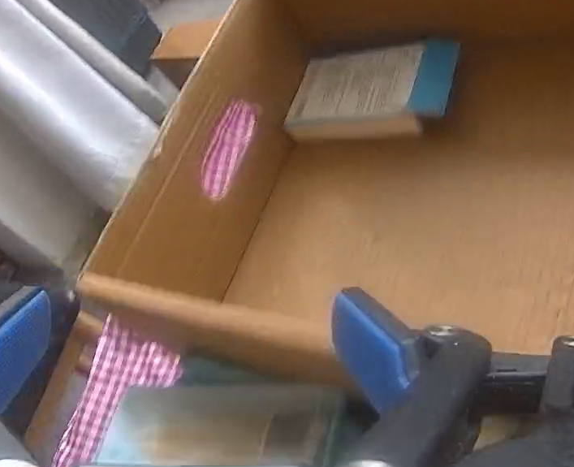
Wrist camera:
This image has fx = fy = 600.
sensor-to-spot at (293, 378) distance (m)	0.304
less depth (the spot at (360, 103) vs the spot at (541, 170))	spot at (541, 170)
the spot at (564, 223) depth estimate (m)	0.331
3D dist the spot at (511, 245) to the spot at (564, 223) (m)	0.035
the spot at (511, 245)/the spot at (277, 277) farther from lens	spot at (277, 277)
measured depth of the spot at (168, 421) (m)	0.318
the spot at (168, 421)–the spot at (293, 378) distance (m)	0.074
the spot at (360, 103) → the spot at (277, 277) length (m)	0.142
